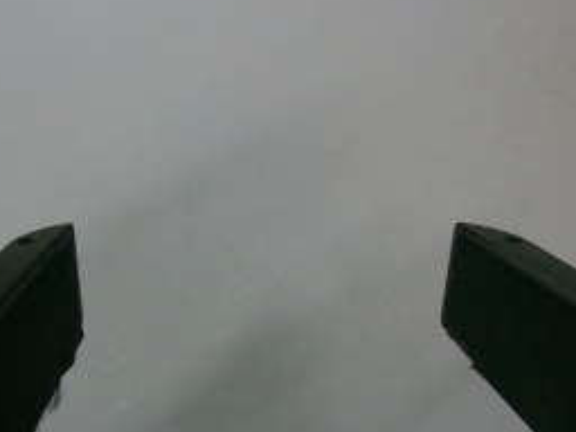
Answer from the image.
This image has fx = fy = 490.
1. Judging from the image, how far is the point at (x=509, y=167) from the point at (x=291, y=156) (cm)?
7.2 centimetres
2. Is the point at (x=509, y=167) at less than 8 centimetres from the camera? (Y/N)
N
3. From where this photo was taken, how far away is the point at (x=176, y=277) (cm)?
15.2 centimetres
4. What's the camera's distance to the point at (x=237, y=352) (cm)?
14.1 centimetres
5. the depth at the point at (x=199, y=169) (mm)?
172 millimetres
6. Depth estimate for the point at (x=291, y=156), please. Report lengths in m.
0.174 metres
